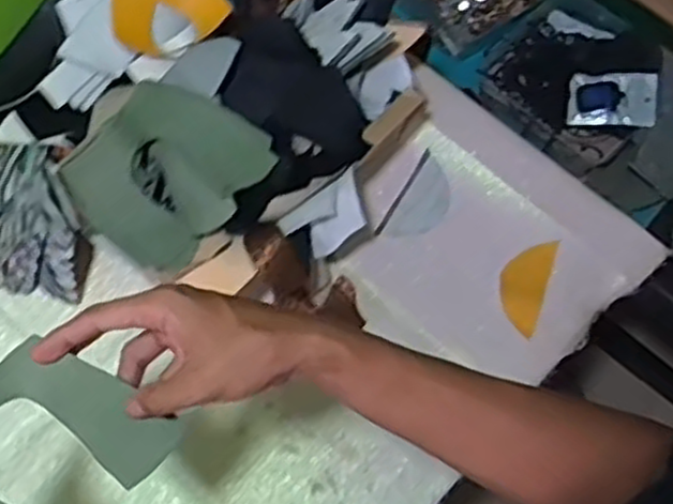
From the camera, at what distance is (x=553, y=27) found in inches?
42.17

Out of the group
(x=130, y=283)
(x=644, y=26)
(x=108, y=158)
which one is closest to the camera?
(x=108, y=158)

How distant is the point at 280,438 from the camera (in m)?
0.788

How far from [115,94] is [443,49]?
50.1cm

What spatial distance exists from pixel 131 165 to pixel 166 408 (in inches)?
11.79

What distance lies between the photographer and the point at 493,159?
0.892 metres

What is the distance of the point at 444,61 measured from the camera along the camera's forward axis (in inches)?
43.05

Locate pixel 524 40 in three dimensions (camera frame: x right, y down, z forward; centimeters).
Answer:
(23.9, -27.1, 105.5)

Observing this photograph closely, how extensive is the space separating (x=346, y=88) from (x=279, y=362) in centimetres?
39.4

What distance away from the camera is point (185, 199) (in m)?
0.729

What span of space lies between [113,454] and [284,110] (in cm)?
38.8

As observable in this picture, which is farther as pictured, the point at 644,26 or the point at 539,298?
the point at 644,26

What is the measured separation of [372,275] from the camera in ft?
2.794

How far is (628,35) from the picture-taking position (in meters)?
1.042

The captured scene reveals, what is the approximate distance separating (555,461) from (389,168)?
0.456 m

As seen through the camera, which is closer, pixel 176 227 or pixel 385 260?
pixel 176 227

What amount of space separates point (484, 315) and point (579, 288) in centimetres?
10.4

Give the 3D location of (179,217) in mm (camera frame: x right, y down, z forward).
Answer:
(-142, -31, 733)

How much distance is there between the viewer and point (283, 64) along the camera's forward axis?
758 millimetres

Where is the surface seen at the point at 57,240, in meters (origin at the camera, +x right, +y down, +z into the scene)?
(-0.256, -0.011, 0.739)

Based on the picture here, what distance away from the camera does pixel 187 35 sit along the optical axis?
2.484ft

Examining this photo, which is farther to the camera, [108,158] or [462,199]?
[462,199]

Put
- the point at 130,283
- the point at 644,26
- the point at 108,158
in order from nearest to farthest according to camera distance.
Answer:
the point at 108,158
the point at 130,283
the point at 644,26
